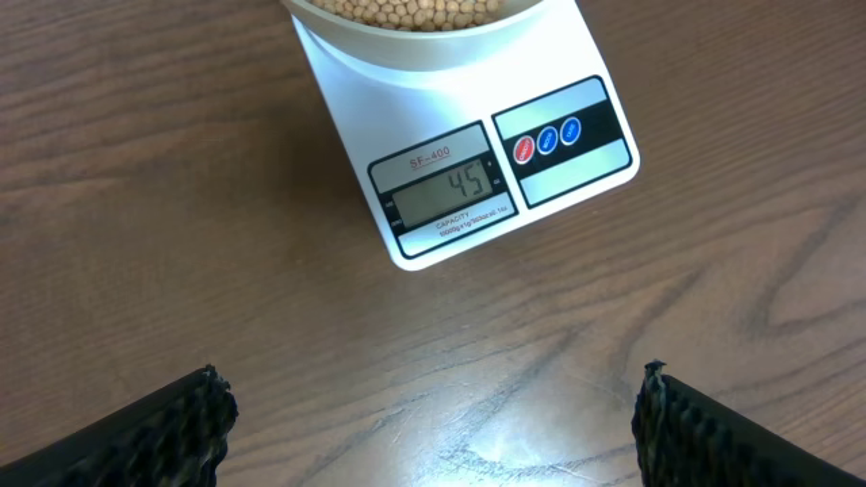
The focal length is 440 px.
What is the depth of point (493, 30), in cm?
15.6
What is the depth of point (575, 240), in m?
0.25
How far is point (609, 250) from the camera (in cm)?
25.5
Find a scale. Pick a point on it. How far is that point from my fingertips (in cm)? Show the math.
Where the fingertips would meet: at (431, 399), depth ≈ 9.5 cm
Scale: at (489, 141), depth ≈ 23.7 cm
Forward = object depth − fingertip depth = 23.7 − 9.5 = 14.2 cm
Right of the fingertips ≈ 3.0 cm
Down from the fingertips ≈ -8.9 cm
Distance = √(forward² + right² + down²) = √(14.2² + 3.0² + (-8.9)²) = 17.0 cm
